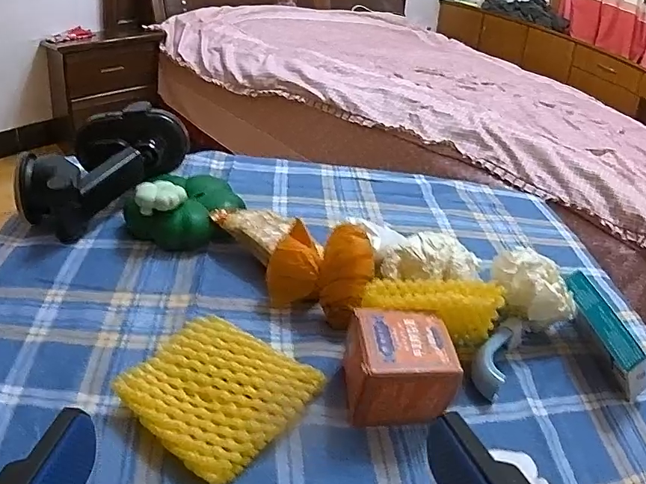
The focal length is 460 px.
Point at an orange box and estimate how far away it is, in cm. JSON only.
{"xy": [404, 373], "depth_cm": 20.0}
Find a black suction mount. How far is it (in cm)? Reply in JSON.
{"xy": [138, 143], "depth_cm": 38.7}
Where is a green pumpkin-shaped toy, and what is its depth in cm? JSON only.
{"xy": [184, 228], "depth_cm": 32.8}
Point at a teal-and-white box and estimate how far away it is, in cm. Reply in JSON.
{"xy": [599, 322], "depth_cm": 24.3}
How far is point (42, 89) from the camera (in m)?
1.783
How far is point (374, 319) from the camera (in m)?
0.226
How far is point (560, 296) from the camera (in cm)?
25.5
